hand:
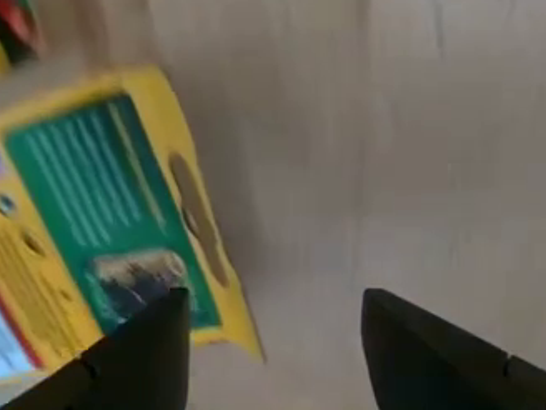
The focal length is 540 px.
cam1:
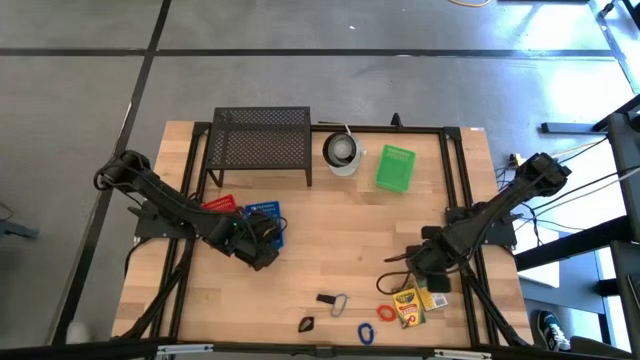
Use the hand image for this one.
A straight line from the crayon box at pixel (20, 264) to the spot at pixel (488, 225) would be 0.11m long.
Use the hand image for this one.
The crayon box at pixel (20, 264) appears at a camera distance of 0.13m.
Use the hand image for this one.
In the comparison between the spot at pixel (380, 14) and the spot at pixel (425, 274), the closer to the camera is the spot at pixel (380, 14).
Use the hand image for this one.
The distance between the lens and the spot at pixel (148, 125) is 0.11m.
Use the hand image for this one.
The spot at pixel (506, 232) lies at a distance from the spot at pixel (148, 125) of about 0.09m.
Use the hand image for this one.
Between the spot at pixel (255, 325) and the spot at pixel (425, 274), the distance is 0.05m.
